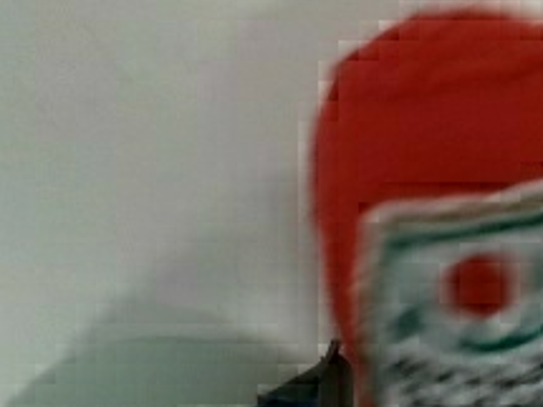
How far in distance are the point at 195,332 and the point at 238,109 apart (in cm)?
5.1

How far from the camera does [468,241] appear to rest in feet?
0.469

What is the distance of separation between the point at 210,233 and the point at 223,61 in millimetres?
38

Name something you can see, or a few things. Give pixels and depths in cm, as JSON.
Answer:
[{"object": "ketchup", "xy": [478, 291], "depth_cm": 14.3}]

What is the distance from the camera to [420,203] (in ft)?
0.477

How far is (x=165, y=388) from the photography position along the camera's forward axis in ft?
0.592

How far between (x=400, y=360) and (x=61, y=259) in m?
0.080

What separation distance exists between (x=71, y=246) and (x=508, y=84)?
102mm

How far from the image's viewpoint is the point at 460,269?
144mm

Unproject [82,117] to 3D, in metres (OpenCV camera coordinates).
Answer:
(-0.041, -0.018, 0.178)

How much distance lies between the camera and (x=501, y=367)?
0.144m

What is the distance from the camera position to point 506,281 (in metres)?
0.142

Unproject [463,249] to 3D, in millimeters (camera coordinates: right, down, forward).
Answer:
(36, 8, 143)

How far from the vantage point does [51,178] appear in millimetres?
180

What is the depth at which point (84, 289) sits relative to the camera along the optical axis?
0.598 ft
